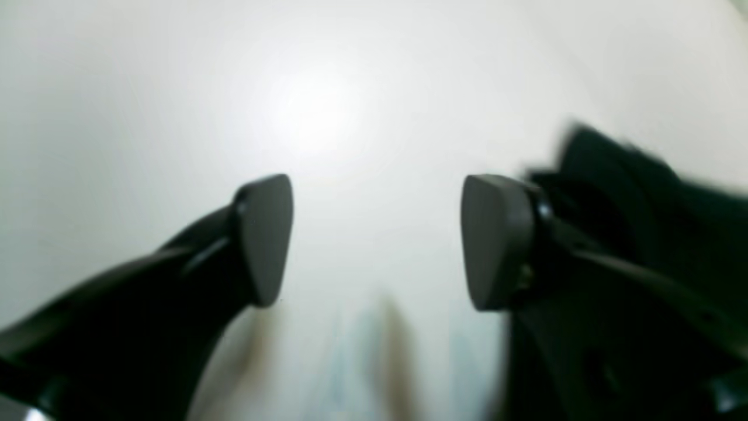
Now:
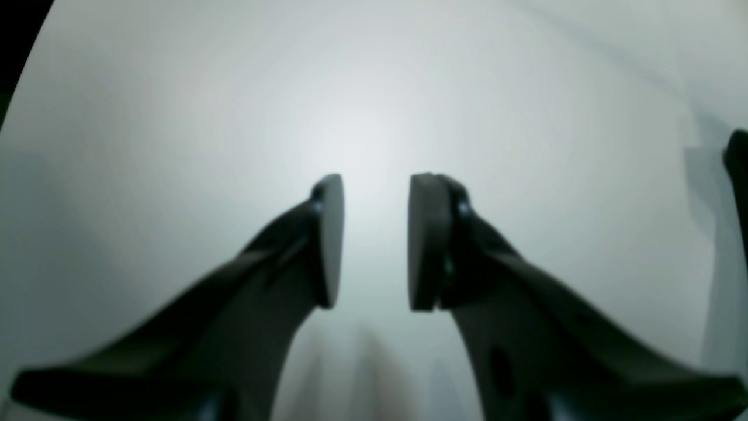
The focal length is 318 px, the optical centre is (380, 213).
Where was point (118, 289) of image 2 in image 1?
out of view
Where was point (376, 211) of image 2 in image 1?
[235, 122]
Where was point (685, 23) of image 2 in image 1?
[642, 40]
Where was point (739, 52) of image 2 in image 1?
[680, 88]
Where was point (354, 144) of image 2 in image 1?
[234, 32]
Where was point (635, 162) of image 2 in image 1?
[545, 160]
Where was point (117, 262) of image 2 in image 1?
out of view
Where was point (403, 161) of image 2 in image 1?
[290, 73]
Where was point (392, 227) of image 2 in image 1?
[249, 146]
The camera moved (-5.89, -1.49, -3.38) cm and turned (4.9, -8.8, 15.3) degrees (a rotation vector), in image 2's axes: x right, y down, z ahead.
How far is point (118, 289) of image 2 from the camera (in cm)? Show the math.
In image 1: out of view, so can't triangulate
Estimated depth ≈ 20.1 cm
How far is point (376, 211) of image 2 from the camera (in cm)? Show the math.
In image 1: (235, 122)
Lens distortion: small
With the camera's turn undone = (235, 122) rotated by (-4.9, 8.8, -15.3) degrees = (278, 187)
Shift in x = 278 - 376 = -98 px
Pixels from centre = 278 - 380 = -102 px
Depth = (focal length · move right - pixels from centre · move ahead) / shift = (318 · (-5.89) - (-102) · (-3.38)) / (-98) = (-1873.02 - 344.76) / (-98) = -2217.78 / (-98) = 22.6 cm
